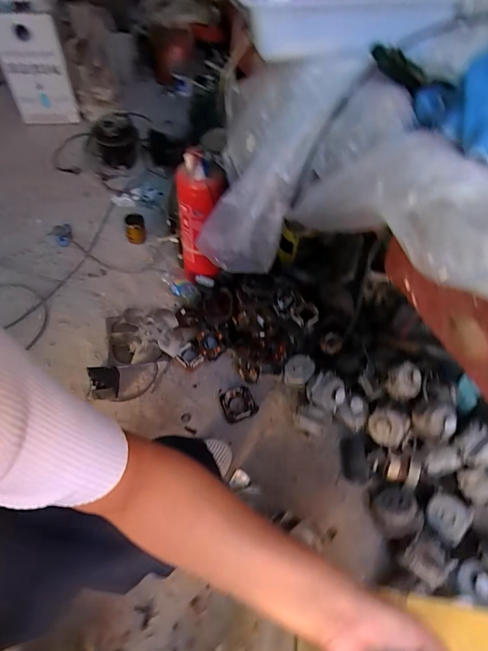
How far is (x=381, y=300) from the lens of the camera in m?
1.131

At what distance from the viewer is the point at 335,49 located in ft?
1.756

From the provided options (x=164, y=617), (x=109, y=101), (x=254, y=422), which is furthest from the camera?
(x=109, y=101)

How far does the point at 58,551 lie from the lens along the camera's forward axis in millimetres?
367

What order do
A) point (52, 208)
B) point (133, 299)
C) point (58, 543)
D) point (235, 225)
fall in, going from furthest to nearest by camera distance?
point (52, 208), point (133, 299), point (235, 225), point (58, 543)

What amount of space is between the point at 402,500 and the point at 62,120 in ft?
6.216

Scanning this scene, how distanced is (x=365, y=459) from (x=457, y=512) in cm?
20.2

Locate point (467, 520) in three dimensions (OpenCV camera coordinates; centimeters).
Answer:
(46.0, 40.0, 75.9)

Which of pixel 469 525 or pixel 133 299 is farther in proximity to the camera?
pixel 133 299

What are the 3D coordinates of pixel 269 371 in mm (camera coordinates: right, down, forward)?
(71, 127, 1013)

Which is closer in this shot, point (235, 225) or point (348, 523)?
point (235, 225)

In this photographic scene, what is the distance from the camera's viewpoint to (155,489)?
32.6cm

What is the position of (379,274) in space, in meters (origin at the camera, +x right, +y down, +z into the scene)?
(0.394, -0.148, 1.072)

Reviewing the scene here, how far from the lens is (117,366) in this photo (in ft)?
3.251

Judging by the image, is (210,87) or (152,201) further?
(210,87)

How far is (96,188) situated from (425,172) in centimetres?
136.8

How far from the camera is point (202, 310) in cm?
104.5

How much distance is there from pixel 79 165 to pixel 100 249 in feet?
1.553

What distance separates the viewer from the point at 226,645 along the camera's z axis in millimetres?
691

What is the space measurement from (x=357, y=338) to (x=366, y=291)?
8.32 inches

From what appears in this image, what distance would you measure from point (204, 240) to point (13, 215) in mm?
1073

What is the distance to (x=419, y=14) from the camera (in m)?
0.521

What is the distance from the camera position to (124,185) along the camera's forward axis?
4.630ft
